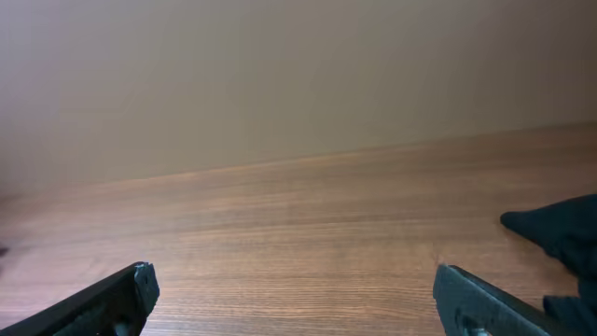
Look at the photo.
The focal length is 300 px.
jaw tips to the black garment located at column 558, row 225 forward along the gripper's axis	192 millimetres
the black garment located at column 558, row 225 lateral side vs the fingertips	right
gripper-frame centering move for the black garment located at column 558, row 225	275 millimetres to the right and 116 millimetres down
